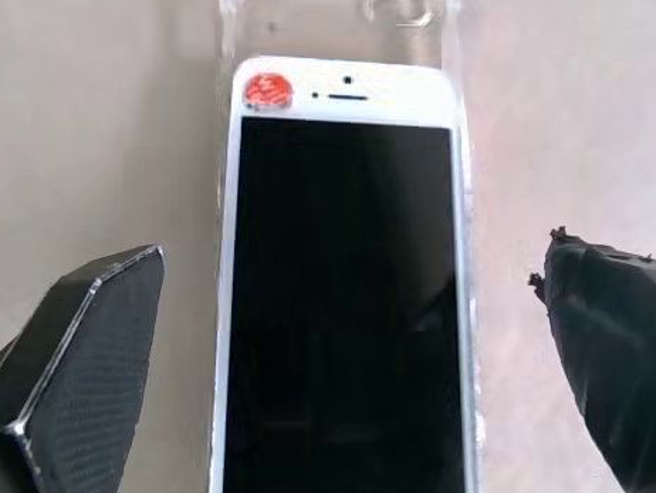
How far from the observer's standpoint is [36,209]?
0.130 meters

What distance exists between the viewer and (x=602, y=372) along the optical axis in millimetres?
83

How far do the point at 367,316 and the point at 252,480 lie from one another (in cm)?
4.0

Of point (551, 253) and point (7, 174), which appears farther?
point (7, 174)

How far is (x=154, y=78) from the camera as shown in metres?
0.137

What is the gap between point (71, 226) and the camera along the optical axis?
0.131 m

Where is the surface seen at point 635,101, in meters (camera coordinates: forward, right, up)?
(0.146, 0.079, 0.038)

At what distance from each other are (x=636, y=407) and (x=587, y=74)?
0.099 metres

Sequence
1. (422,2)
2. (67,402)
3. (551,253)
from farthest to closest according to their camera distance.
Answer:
(422,2) > (551,253) > (67,402)

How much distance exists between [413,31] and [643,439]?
0.352 ft

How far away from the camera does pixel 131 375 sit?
83mm

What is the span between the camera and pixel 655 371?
73 mm

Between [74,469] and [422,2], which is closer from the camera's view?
[74,469]

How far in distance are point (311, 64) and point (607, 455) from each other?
0.309 ft

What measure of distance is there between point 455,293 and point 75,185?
92mm

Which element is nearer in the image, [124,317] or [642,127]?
[124,317]

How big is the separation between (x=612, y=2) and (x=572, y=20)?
13 millimetres

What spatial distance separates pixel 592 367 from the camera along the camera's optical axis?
0.086m

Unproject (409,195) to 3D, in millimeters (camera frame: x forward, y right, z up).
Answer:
(126, 18, 12)

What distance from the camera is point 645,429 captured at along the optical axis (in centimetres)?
7.5

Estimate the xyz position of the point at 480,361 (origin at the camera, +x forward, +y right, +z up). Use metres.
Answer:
(0.135, 0.036, -0.027)

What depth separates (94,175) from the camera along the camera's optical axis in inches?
5.22

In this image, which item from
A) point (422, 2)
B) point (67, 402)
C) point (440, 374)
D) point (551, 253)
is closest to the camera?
point (67, 402)
